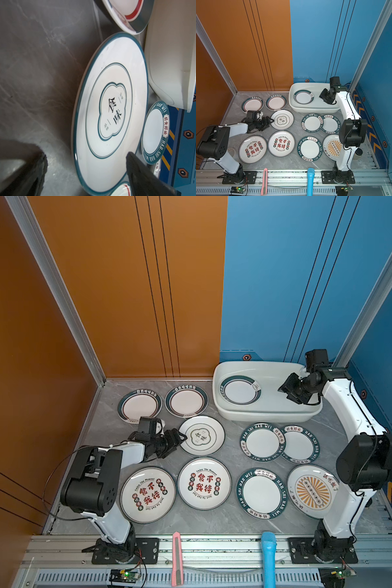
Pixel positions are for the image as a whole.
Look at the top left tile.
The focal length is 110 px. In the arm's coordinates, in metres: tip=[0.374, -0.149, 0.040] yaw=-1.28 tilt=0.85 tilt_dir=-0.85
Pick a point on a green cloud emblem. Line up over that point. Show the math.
Green cloud emblem: pixel (111, 108)
Where the gripper would land: (78, 155)
Error right in the image ≈ 0.081 m
Error up in the image ≈ 0.024 m
Image right, in the arm's axes = (cos(yaw), sin(yaw)) = (cos(-1.28), sin(-1.28)) = (0.287, -0.958)
Image up, in the arm's axes = (-sin(yaw), cos(yaw)) = (0.958, 0.287)
Move = error right × image right + error up × image up = 0.081 × (0.287, -0.958) + 0.024 × (0.958, 0.287) = (0.046, -0.071) m
Goal = tip + move = (0.374, -0.149) + (0.046, -0.071) = (0.420, -0.220) m
Distance to move = √(0.046² + (-0.071)²) = 0.085 m
Lined up before the move (within 0.02 m)? 0.085 ≥ 0.02, so no
